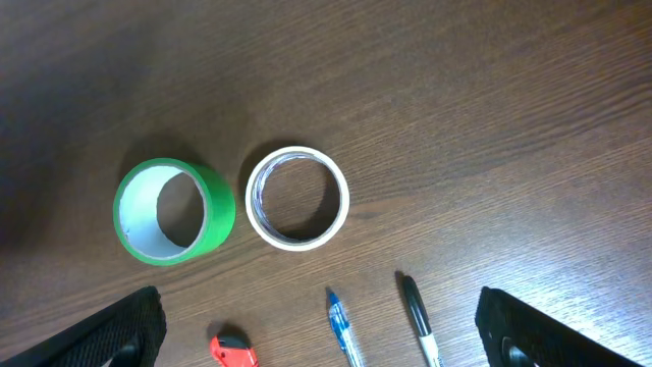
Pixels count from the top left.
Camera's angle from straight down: 7°
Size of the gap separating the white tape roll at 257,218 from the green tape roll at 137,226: 2 cm
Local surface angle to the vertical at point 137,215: 1°
